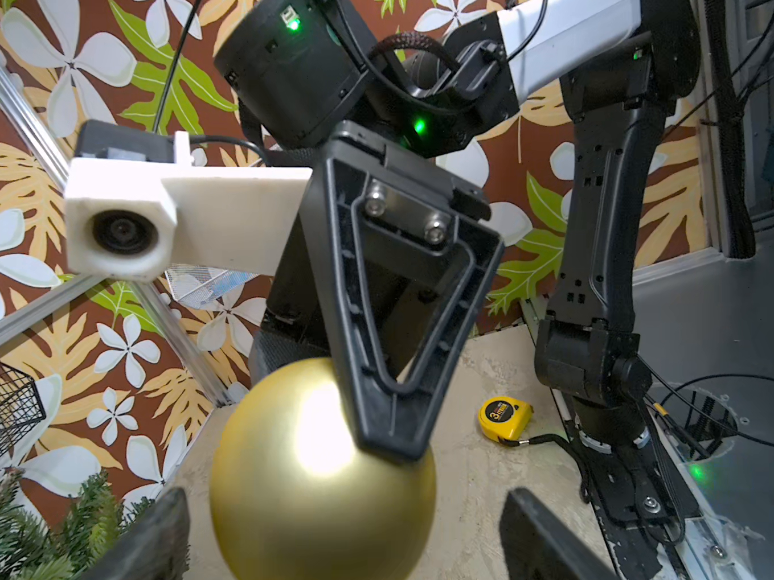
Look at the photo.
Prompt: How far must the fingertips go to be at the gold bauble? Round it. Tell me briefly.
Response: Estimated at 1 inch.

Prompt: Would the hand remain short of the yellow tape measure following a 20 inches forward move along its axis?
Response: Nope.

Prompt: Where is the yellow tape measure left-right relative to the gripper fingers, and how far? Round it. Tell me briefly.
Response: About 8 inches to the right.

